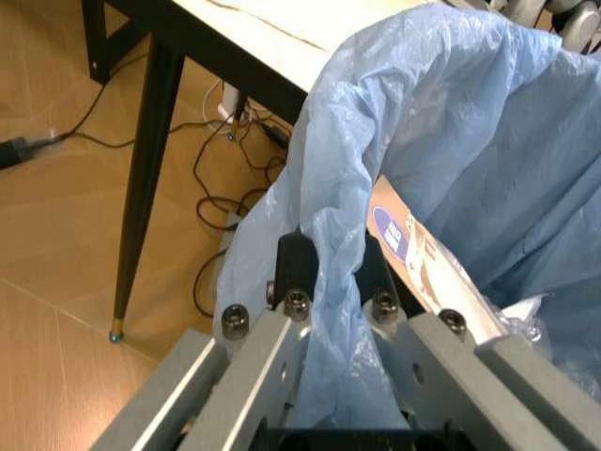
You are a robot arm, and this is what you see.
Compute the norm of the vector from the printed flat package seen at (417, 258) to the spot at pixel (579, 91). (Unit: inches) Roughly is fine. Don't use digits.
Four inches.
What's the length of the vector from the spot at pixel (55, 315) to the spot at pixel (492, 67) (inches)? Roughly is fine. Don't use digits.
Forty inches.
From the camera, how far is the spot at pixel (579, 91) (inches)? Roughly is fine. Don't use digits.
Six inches.
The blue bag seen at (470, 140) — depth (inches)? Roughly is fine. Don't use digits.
Seven inches.
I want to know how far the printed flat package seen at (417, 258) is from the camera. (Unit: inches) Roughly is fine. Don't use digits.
Six inches.
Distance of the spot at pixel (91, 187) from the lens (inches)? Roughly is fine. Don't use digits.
Thirty-nine inches.
